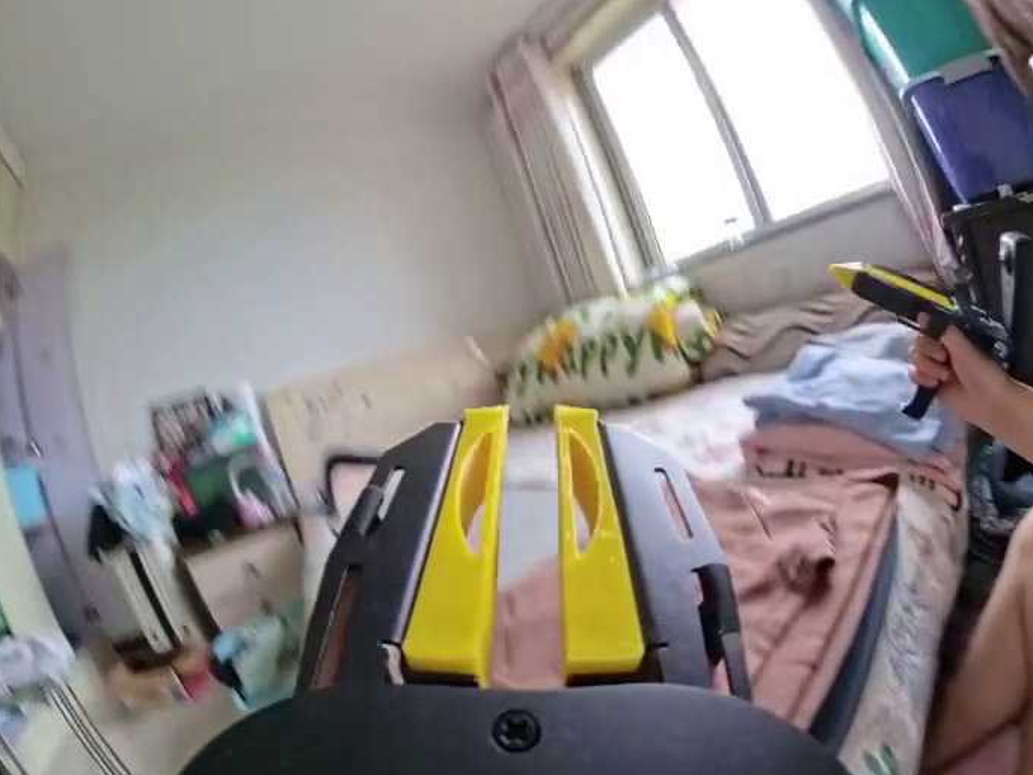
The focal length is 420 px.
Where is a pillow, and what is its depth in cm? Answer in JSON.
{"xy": [640, 347], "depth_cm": 199.1}
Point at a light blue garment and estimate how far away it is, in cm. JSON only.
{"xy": [855, 382], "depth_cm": 71.5}
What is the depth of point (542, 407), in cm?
242.0
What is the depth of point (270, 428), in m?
2.367
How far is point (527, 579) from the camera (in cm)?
65.6
